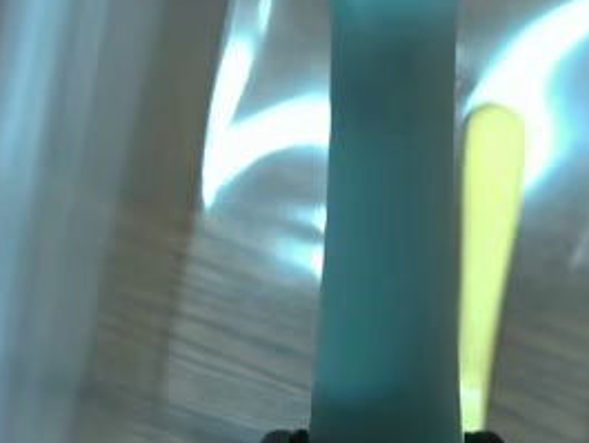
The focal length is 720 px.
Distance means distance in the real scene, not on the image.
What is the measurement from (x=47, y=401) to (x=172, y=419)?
5.0 cm

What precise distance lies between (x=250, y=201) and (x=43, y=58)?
9.4 centimetres

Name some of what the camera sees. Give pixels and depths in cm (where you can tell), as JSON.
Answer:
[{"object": "teal plastic utensil", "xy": [387, 212]}, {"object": "yellow utensil", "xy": [492, 257], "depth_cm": 24.7}]

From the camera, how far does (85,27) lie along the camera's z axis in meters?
0.28

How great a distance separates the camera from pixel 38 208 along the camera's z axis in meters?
0.28

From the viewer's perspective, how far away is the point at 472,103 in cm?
25.0

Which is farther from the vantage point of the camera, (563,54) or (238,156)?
(238,156)

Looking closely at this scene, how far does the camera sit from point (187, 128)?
271mm

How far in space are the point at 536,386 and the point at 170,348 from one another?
0.14m

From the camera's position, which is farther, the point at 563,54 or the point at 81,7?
the point at 81,7

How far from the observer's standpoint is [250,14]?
0.26 meters

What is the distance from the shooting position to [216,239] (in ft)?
0.89

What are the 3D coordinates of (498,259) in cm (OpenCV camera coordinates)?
(7.2, 1.3, 24.7)

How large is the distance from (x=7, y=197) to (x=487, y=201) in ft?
0.59

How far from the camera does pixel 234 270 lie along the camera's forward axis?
272 millimetres

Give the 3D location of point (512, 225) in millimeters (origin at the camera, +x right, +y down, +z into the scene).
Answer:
(76, 2, 245)

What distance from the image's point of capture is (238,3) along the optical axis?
0.26 m

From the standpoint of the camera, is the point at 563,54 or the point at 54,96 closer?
the point at 563,54
